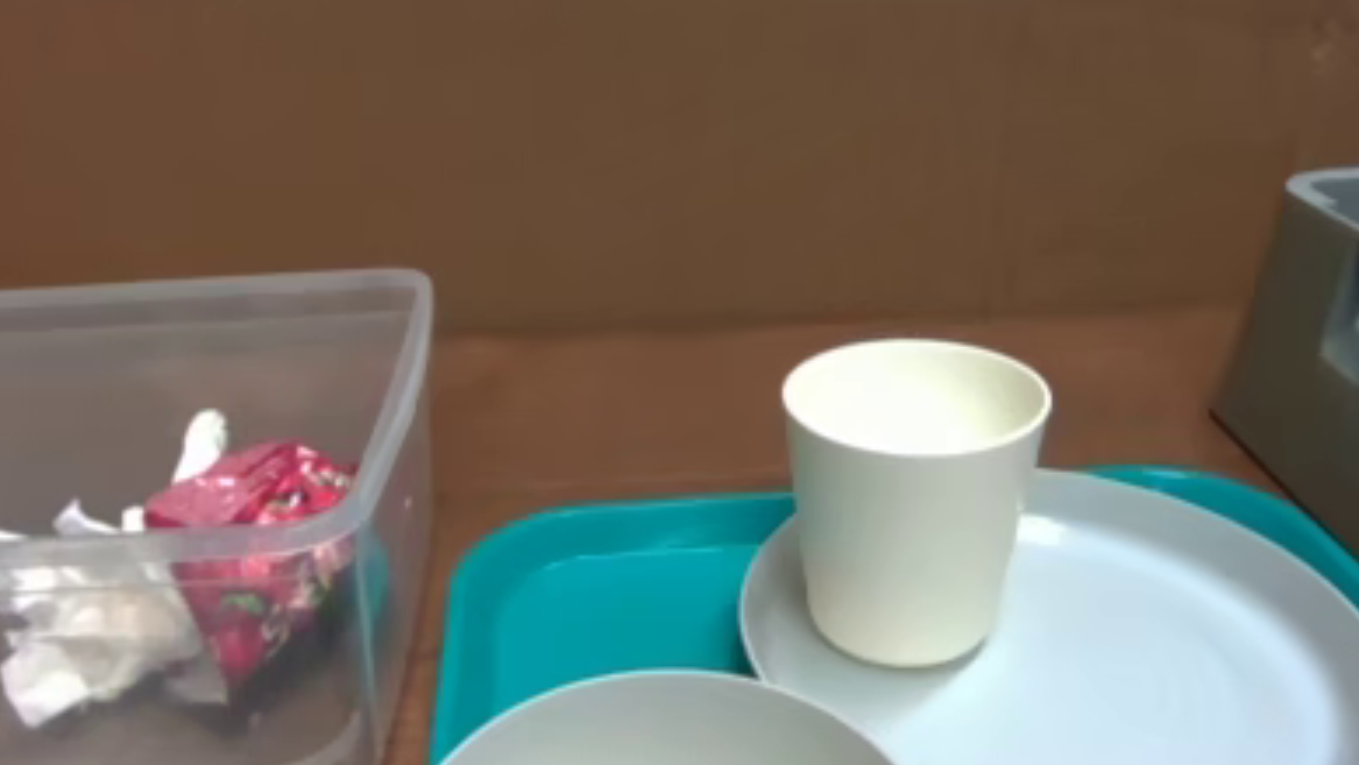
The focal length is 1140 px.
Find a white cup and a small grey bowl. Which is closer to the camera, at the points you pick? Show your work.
White cup: at (913, 410), depth ≈ 36.3 cm
Small grey bowl: at (648, 728), depth ≈ 30.0 cm
Compare the depths: 30.0 < 36.3
Closer: small grey bowl
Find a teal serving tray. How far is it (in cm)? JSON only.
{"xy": [595, 595], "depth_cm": 40.6}
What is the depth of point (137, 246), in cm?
62.0
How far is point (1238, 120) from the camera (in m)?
0.562
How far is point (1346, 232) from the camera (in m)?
0.411
